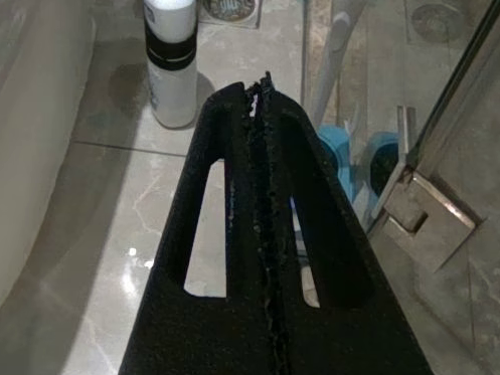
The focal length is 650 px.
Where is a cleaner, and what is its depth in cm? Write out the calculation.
Location: (171, 33)
Edges: (145, 35), (195, 32)
Size in the image = sqrt((195 - 145)**2 + (35 - 32)**2) = 50 px
True size ~ 5.8 cm
Depth = focal length * true size / size in the image = 650 * 5.8 / 50 = 75.4 cm
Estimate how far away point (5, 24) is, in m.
0.497
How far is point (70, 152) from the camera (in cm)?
87.9
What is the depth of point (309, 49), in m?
0.927
